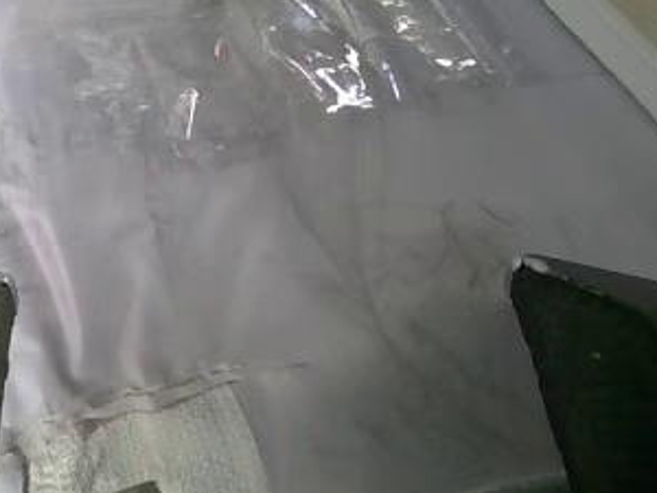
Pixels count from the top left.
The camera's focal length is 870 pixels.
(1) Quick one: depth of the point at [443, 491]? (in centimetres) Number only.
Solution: 9.1
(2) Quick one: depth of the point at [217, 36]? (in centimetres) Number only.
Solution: 14.1
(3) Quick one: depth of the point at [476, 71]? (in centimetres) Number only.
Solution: 13.5
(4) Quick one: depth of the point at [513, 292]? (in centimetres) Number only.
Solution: 10.6
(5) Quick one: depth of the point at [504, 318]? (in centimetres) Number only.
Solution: 10.6
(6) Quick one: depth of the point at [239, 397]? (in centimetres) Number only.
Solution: 9.8
